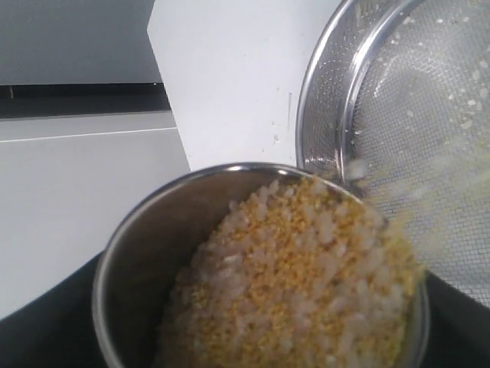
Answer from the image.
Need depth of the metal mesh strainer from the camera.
23.7 centimeters

